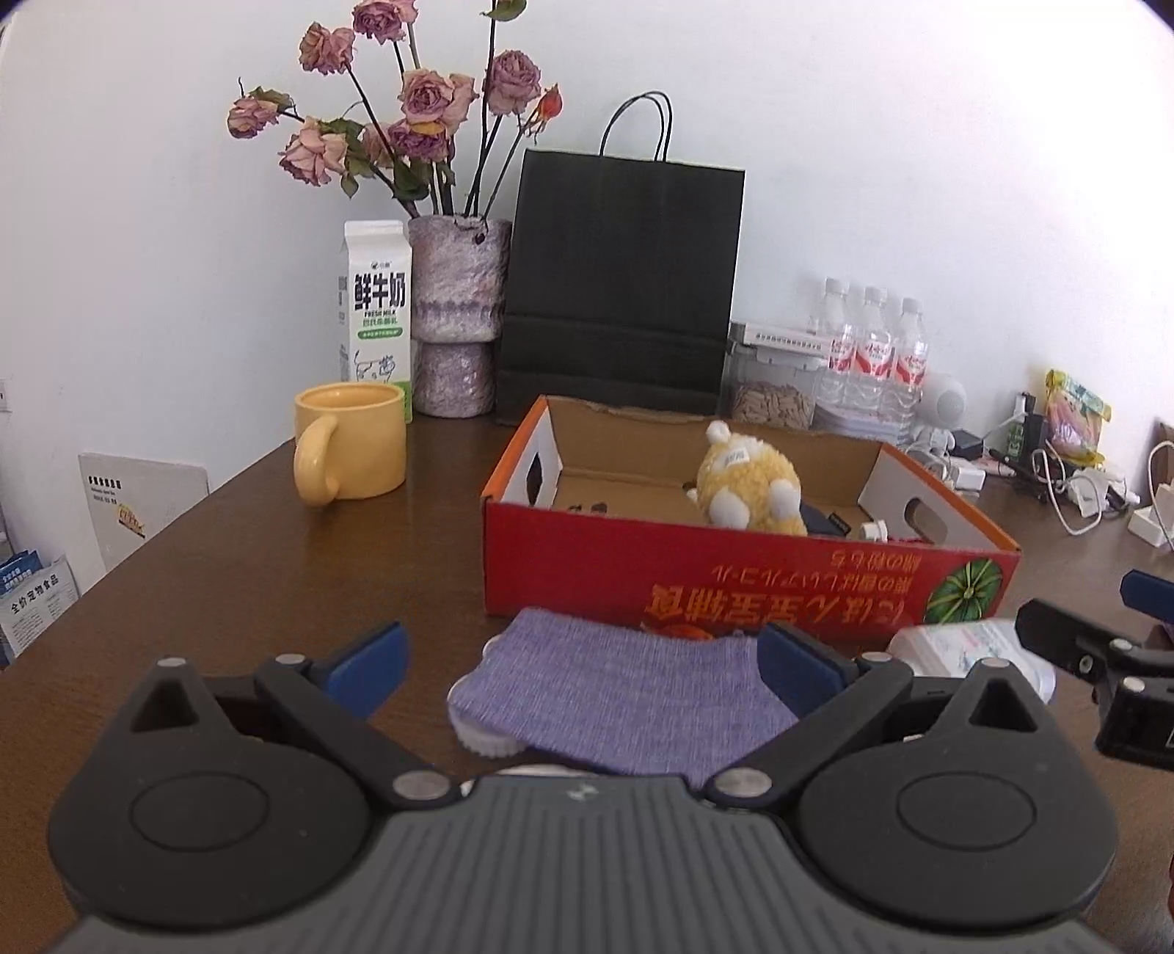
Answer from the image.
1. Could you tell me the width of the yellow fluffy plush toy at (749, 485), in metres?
0.054m.
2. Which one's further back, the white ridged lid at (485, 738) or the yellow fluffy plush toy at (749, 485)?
The yellow fluffy plush toy.
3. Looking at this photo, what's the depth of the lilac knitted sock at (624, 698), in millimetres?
230mm.
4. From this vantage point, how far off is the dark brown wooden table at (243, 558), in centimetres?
31.2cm.
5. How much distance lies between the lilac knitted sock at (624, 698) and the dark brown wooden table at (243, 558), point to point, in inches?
10.3in.
